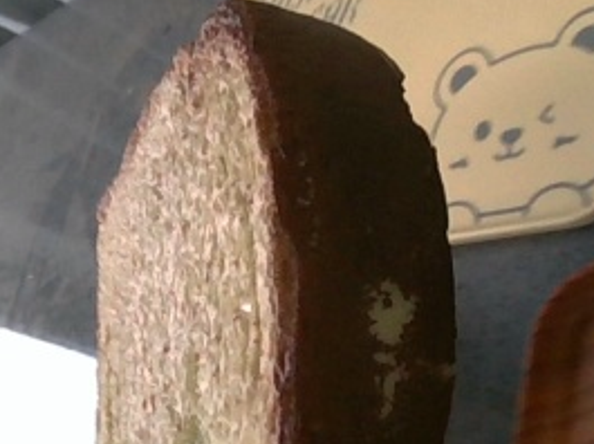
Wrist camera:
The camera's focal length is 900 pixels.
distance from camera to the spot at pixel column 350, row 164? Tell me briefly.
=> About 90 mm from the camera.
Which of the spot at pixel column 30, row 34 and the spot at pixel column 146, row 196 is the camera farther from? Answer in a sentence.
=> My answer is the spot at pixel column 30, row 34.
Tell me how far into the scene the spot at pixel column 158, row 14 sits, measured from the camera. Tell me briefly.
=> Maybe 721 mm.
Guess how far the spot at pixel column 180, row 86 is from the lens. Tell me briefly.
=> 130 mm from the camera.
Which sits closer to the camera, the spot at pixel column 90, row 14 or the spot at pixel column 525, row 155, in this frame? Answer in a sentence.
=> The spot at pixel column 525, row 155 is the nearer one.
Please compute the straight-line distance between the spot at pixel column 180, row 86 and the spot at pixel column 158, row 14. Tell me briefly.
=> Roughly 616 mm in a straight line.
Using depth, how far is the spot at pixel column 146, row 196 from the spot at pixel column 90, row 14? Tell me briefly.
=> About 718 mm.
